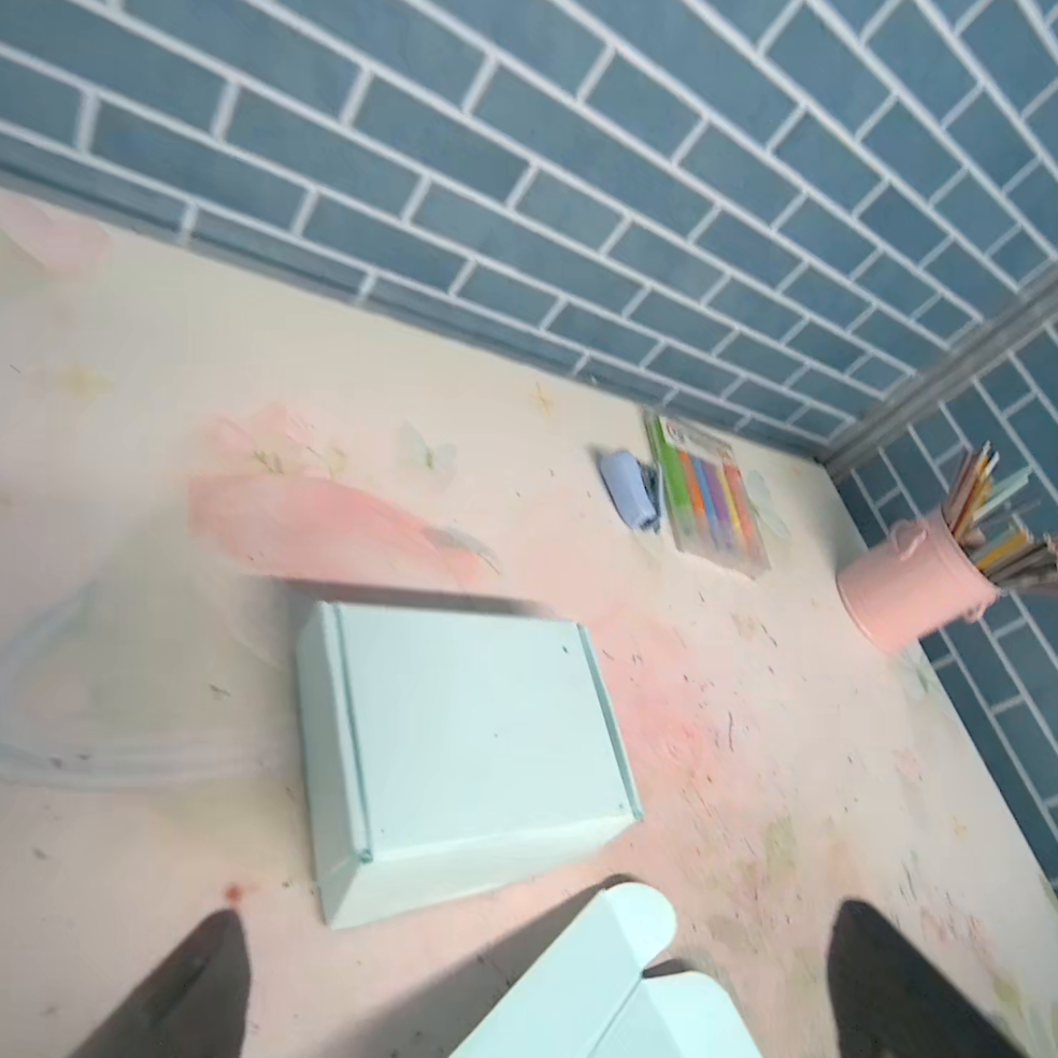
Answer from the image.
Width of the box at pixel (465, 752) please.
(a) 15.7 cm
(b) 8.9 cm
(a) 15.7 cm
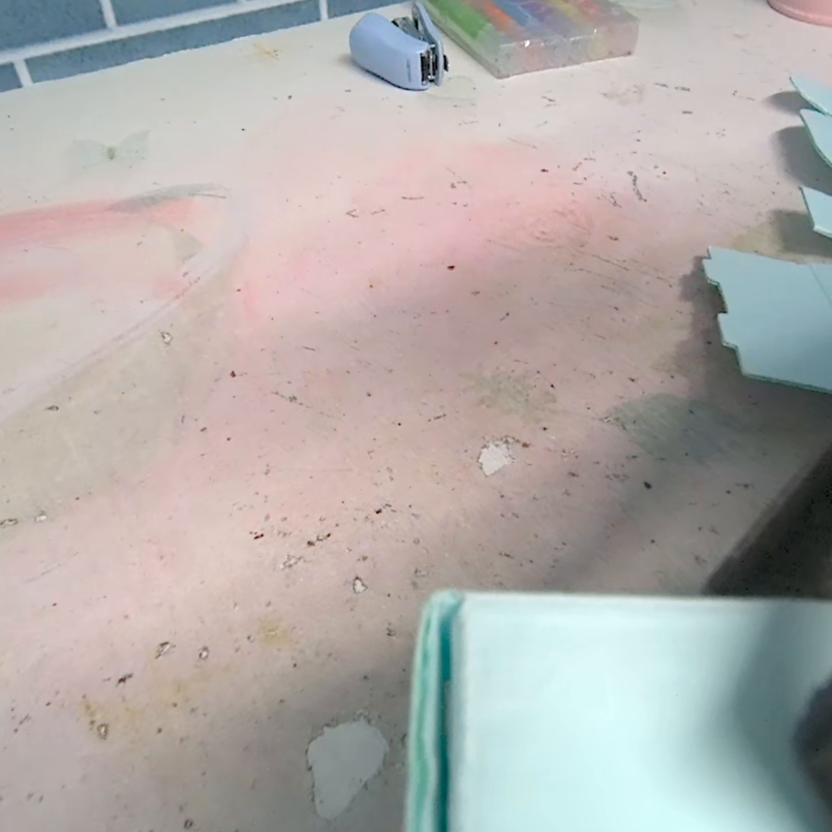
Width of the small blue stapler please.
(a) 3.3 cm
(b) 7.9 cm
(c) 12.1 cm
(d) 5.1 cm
(d) 5.1 cm
